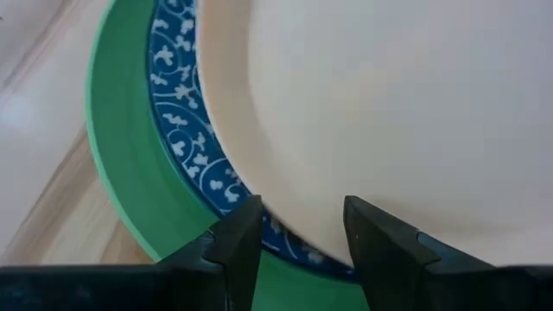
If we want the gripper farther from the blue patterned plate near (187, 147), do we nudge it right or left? right
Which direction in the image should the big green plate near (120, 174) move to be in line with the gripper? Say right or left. right
